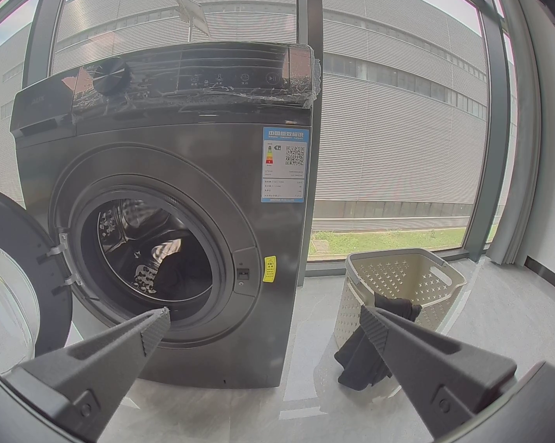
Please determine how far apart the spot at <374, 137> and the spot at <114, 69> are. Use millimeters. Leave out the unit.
1039

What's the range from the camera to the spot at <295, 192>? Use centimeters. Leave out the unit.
30.7

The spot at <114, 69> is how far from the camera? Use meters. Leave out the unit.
0.187

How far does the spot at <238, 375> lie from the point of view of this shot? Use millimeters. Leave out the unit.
479

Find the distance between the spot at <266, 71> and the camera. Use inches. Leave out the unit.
9.1

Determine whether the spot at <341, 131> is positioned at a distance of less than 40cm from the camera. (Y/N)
N.

